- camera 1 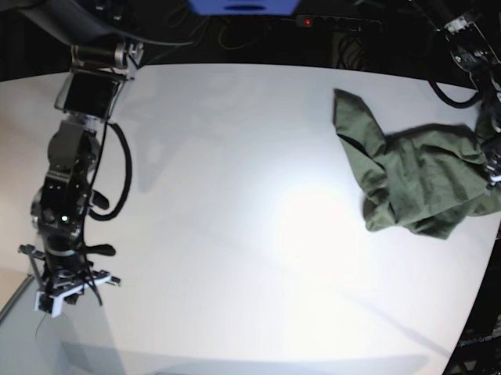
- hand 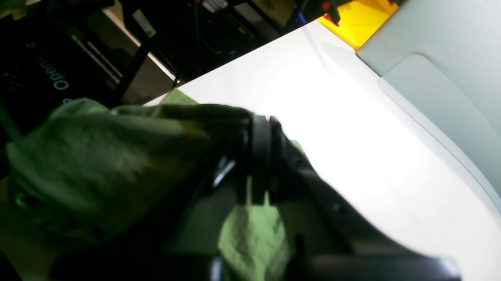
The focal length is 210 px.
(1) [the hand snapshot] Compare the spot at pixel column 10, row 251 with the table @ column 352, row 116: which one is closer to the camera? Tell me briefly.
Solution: The spot at pixel column 10, row 251, it seems.
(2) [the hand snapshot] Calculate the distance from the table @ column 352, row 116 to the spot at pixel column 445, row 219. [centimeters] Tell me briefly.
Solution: Best guess: 27.5 cm.
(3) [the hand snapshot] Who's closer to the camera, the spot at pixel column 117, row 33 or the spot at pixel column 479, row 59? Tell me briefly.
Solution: I'd say the spot at pixel column 479, row 59.
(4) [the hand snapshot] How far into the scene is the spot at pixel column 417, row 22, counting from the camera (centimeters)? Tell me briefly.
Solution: Looks like 51.8 cm.
